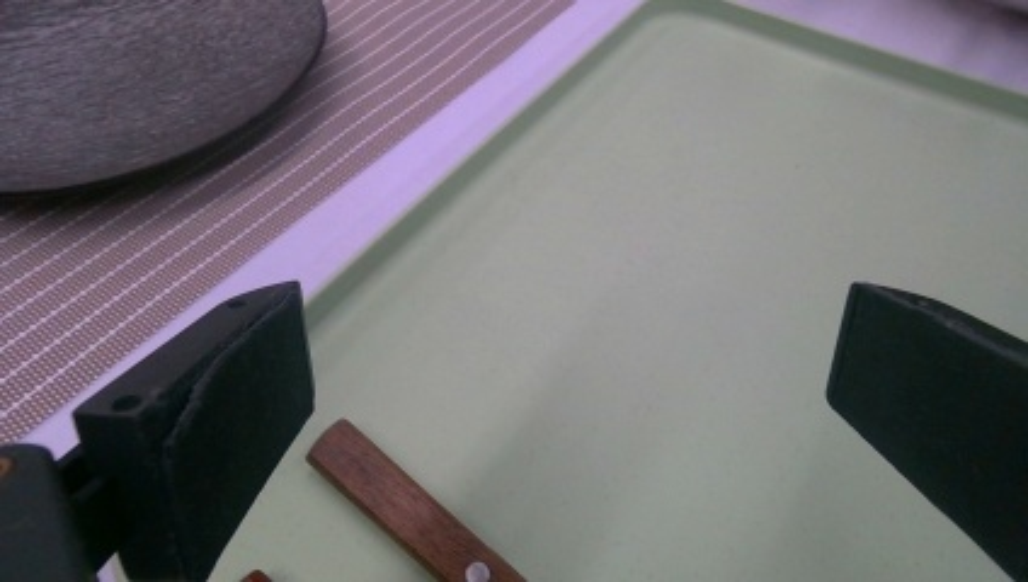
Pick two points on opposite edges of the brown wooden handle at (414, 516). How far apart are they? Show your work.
Real size: about 1.5 cm
Endpoints: (395, 538), (432, 497)
Size in pixels = sqrt((432 - 395)^2 + (538 - 497)^2) = 55 px
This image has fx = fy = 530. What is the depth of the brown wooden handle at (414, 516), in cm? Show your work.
Depth = focal length * real size / size in pixels = 530 * 1.5 / 55 = 14.5 cm
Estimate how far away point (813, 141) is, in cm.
25.6
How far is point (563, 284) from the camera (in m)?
0.20
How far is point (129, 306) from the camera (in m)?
0.20
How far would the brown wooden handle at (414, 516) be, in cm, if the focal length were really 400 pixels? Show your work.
Depth = focal length * real size / size in pixels = 400 * 1.5 / 55 = 10.9 cm
